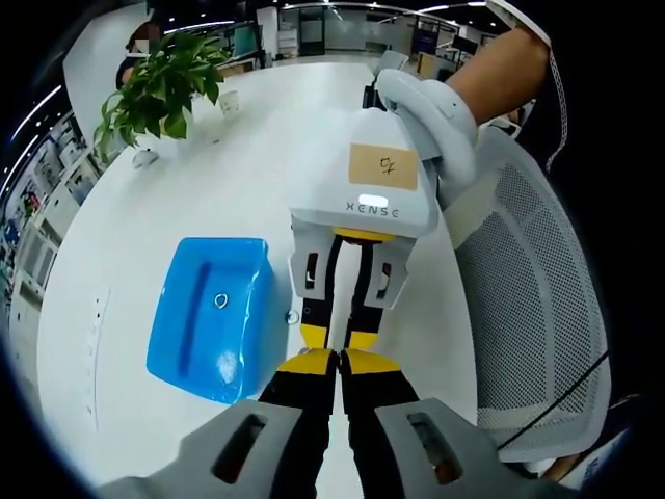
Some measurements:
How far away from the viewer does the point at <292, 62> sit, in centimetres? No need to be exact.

About 350 cm

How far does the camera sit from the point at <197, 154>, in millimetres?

About 427 mm

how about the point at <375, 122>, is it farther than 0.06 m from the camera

Yes

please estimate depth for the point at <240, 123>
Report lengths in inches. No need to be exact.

About 20 in

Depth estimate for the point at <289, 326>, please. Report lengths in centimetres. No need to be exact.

About 22 cm

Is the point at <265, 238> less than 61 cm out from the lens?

Yes

